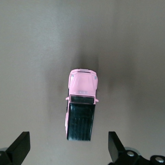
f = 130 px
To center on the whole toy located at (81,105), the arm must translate right.
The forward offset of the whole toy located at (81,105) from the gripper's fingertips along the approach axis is 0.055 meters.
